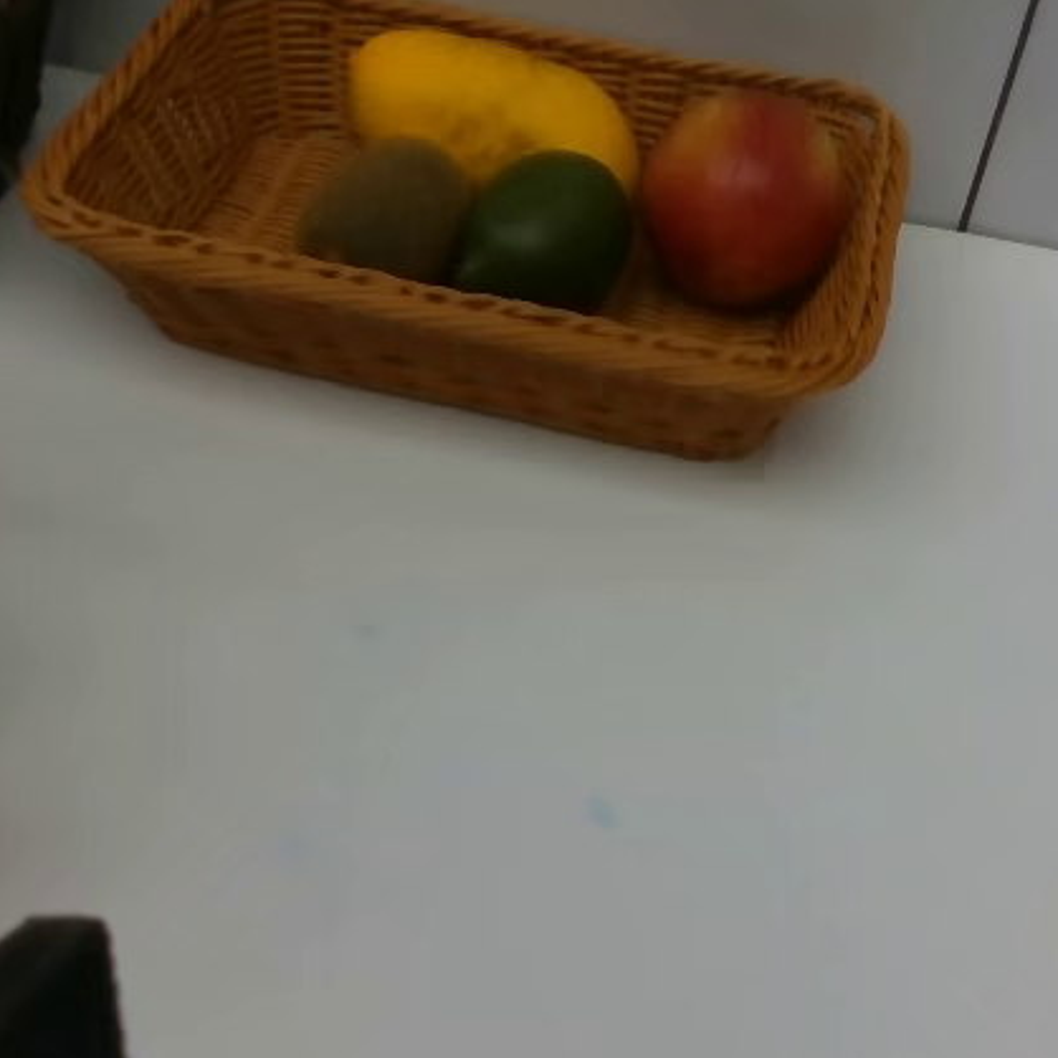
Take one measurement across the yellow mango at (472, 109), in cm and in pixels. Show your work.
Actual span ≈ 11.7 cm
Edge pixels: (350, 85), (633, 142)
Span in the image = √((633 − 350)² + (142 − 85)²) = 289 px
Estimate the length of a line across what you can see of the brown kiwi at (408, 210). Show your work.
Actual span ≈ 5.2 cm
Edge pixels: (323, 185), (459, 226)
Span in the image = √((459 − 323)² + (226 − 185)²) = 142 px
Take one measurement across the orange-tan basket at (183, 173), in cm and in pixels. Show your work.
Actual span ≈ 30.1 cm
Edge pixels: (64, 127), (890, 295)
Span in the image = √((890 − 64)² + (295 − 127)²) = 843 px
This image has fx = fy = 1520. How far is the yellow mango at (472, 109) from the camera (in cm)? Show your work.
Distance from the camera = focal length × actual span ÷ span in the image = 1520 × 11.7 ÷ 289 = 61.5 cm
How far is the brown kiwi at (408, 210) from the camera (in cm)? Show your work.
Distance from the camera = focal length × actual span ÷ span in the image = 1520 × 5.2 ÷ 142 = 55.7 cm
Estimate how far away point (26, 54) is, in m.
0.610
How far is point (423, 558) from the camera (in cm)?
51.7
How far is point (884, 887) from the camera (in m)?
0.445
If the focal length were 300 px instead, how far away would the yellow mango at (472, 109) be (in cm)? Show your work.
Distance from the camera = focal length × actual span ÷ span in the image = 300 × 11.7 ÷ 289 = 12.1 cm
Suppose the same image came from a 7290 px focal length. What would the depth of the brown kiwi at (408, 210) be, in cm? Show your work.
Distance from the camera = focal length × actual span ÷ span in the image = 7290 × 5.2 ÷ 142 = 267.0 cm
